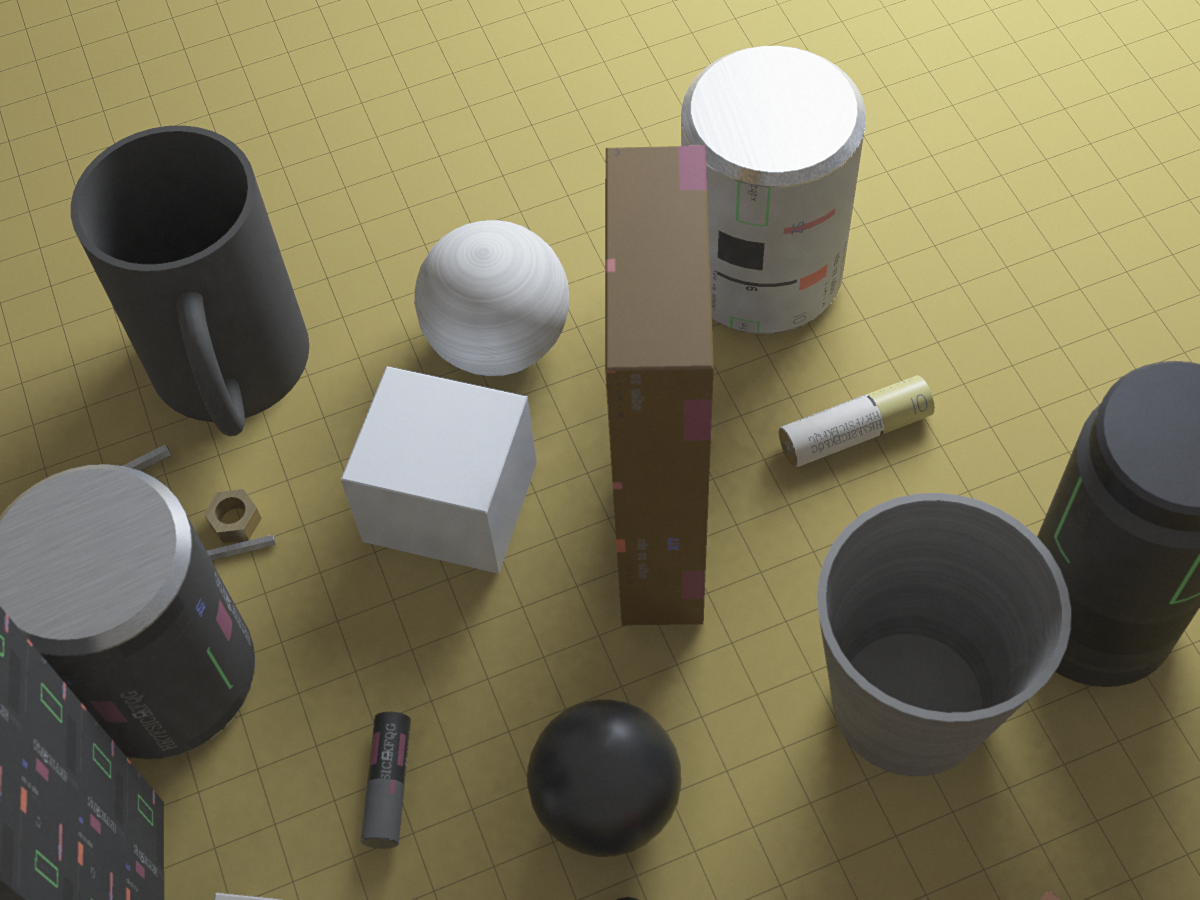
**Would you say the ball at (491, 298) lies more than 100 centimetres from where the camera is?
a: Yes
b: No**
b: No

**How far from the spot at (841, 638) is the ball at (491, 298)?
a: 11 centimetres
b: 60 centimetres
c: 35 centimetres
d: 20 centimetres**
d: 20 centimetres

**distance the spot at (946, 524) and the spot at (925, 785)
a: 37 centimetres
b: 6 centimetres
c: 20 centimetres
d: 11 centimetres**
d: 11 centimetres

**Tell me how far it is between the battery at (856, 421) and the mug at (200, 294).
a: 39 centimetres
b: 27 centimetres**
b: 27 centimetres

**Please compute the straight-line distance between the spot at (423, 382) and the spot at (914, 426).
a: 21 centimetres
b: 12 centimetres**
a: 21 centimetres

**Quick check: how far is the spot at (804, 393) from the spot at (908, 401)?
a: 2 centimetres
b: 7 centimetres
c: 5 centimetres
d: 3 centimetres**
c: 5 centimetres

**how far away is the spot at (946, 524) from the camera in this shot
a: 59 centimetres
b: 130 centimetres**
a: 59 centimetres

**Could you estimate how far the mug at (200, 294) is from the camera?
a: 64 centimetres
b: 41 centimetres**
a: 64 centimetres

